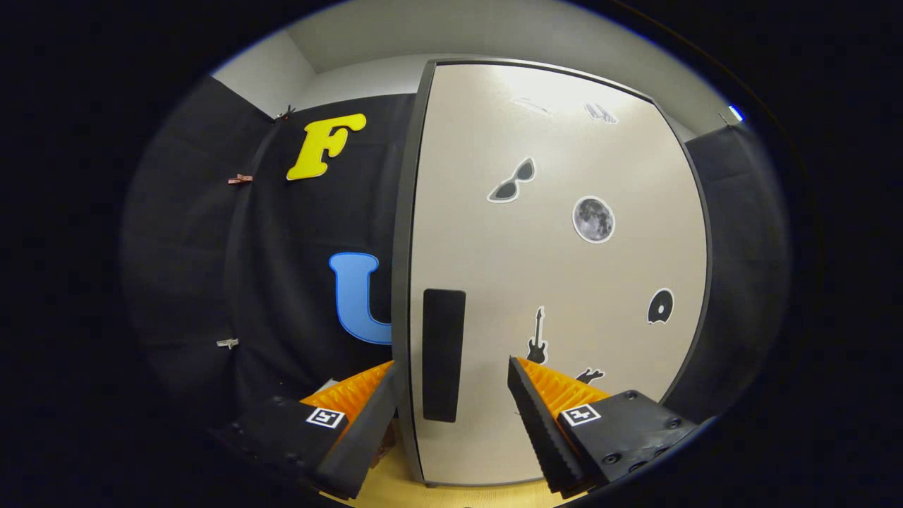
How much jaw opening does the matte black bar handle require? [millimetres] No need to be exact.
32mm.
How far is the matte black bar handle from where the picture was taken? [millimetres] No need to be exact.
184mm.
